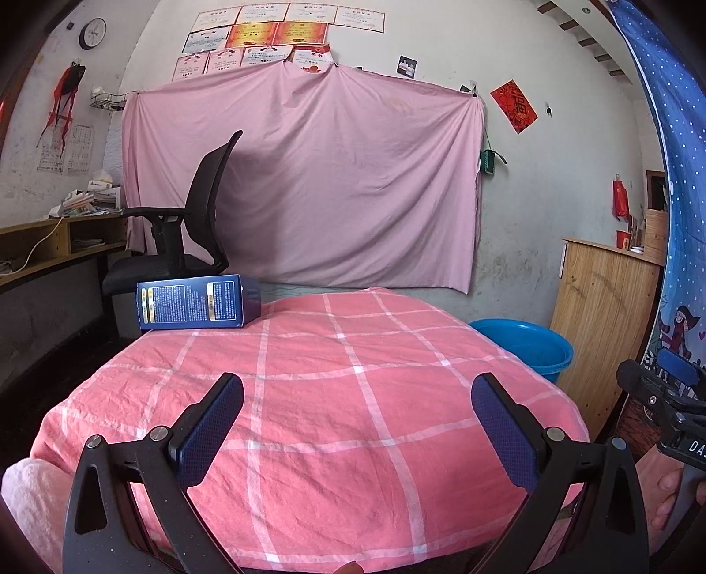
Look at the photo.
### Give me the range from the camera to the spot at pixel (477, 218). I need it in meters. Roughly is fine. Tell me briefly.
1.3 meters, roughly.

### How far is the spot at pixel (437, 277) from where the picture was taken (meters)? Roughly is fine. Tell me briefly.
About 1.4 meters.

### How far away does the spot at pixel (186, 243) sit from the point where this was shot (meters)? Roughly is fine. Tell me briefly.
Roughly 1.1 meters from the viewpoint.

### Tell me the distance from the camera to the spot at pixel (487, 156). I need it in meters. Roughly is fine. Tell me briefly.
1.2 meters.

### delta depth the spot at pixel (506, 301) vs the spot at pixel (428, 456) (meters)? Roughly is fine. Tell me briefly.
My estimate is 1.4 meters.

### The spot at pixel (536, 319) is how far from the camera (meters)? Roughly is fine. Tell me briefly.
Approximately 1.7 meters.

